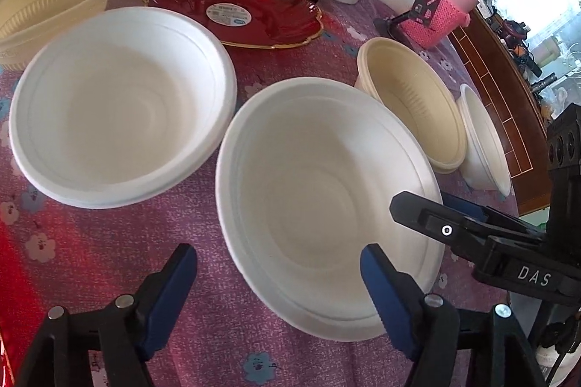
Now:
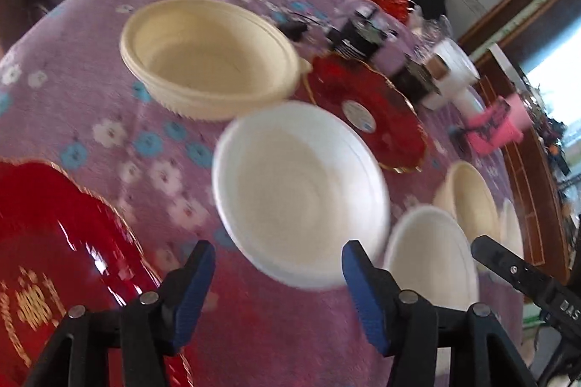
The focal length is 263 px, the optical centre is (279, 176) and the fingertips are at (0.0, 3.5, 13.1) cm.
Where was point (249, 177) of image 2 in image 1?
[74, 105]
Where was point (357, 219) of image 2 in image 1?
[201, 109]
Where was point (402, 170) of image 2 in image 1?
[279, 47]
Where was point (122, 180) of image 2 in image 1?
out of view
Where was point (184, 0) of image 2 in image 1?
out of view
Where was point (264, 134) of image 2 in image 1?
[78, 53]
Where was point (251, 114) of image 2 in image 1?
[60, 35]
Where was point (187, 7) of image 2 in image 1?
out of view
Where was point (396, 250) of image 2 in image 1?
[235, 133]
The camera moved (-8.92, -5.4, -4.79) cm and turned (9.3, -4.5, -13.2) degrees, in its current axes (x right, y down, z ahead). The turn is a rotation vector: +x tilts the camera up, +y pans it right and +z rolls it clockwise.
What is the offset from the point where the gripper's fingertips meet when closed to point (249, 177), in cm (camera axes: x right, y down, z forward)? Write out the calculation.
In image 1: (74, 105)
Lens distortion: too large to triangulate
Depth ~ 19.4 cm
Right of the camera = (x - centre x) * depth / focal length = (249 - 279) * 19.4 / 263 = -2.2 cm
Down from the camera = (y - centre y) * depth / focal length = (177 - 176) * 19.4 / 263 = 0.1 cm
From the fingertips = (right, down, depth) - fingertips = (-2.2, 0.1, 19.4) - (0.0, 3.5, 13.1) = (-2.2, -3.4, 6.3) cm
Would closing now pinch that exact spot? no
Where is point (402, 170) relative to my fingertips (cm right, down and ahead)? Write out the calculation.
In image 1: (279, 47)
Lens distortion: too large to triangulate
Depth ~ 22.8 cm
Right of the camera ~ 11.5 cm
Down from the camera ~ -0.5 cm
From the fingertips = (right, down, depth) - fingertips = (11.5, -0.5, 22.8) - (0.0, 3.5, 13.1) = (11.5, -4.0, 9.7) cm
Would closing now pinch that exact spot? no
